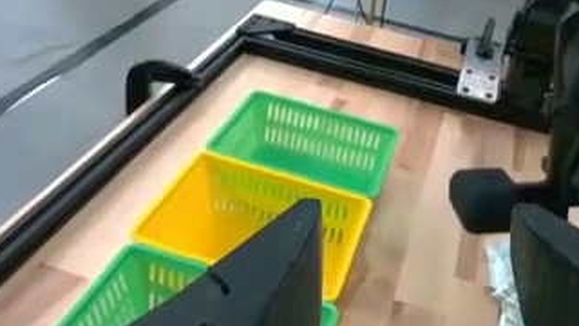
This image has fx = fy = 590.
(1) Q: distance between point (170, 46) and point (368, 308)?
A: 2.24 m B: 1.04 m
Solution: A
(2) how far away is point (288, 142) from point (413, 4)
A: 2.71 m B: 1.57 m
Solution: A
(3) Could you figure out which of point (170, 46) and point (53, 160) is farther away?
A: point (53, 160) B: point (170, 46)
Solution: B
